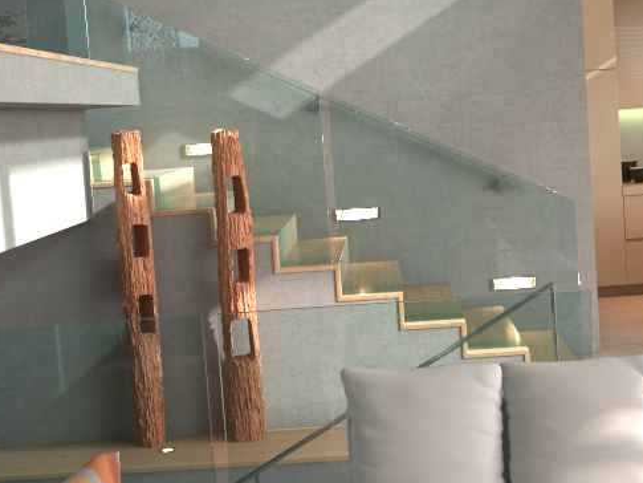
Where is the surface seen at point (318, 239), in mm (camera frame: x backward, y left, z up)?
(-6277, 13, 11)

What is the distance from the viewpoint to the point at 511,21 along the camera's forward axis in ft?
24.3

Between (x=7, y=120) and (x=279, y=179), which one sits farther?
(x=279, y=179)

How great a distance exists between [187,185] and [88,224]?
1.85 ft

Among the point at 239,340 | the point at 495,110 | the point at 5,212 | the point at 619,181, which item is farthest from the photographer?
the point at 619,181

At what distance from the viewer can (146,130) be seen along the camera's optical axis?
20.5 ft

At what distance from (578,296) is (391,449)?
104 cm

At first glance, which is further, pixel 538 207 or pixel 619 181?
pixel 619 181

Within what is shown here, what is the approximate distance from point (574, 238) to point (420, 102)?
5.58 ft

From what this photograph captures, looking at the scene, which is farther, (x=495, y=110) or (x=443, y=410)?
(x=495, y=110)

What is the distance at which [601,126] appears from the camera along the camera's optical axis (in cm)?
945

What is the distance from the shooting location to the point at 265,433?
13.9ft

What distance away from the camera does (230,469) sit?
425 cm

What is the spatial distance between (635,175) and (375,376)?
22.1 ft

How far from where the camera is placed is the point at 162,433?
424 centimetres

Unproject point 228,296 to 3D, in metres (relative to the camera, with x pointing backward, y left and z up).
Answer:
(-6.04, 0.48, -0.28)

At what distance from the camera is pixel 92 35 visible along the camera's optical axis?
6218mm

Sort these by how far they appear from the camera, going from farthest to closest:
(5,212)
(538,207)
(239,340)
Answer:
(538,207) > (5,212) > (239,340)

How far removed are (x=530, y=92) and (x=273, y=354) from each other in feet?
12.6

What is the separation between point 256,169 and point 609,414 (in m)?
3.18

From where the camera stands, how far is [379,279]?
20.6 feet

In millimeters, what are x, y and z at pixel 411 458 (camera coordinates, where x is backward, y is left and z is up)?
(-3450, -265, -636)

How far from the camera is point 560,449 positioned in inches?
135
